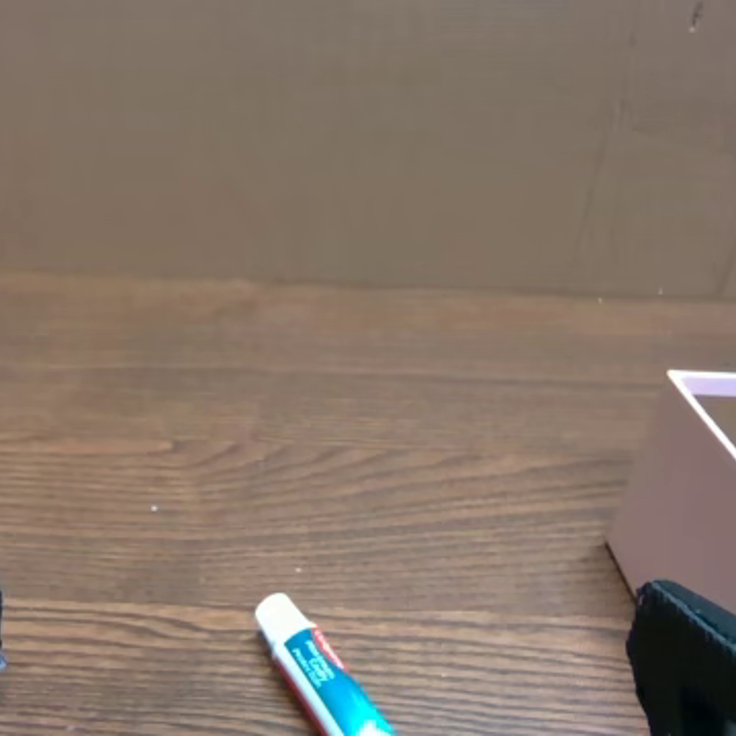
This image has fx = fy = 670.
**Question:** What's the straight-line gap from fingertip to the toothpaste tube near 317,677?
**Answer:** 6.6in

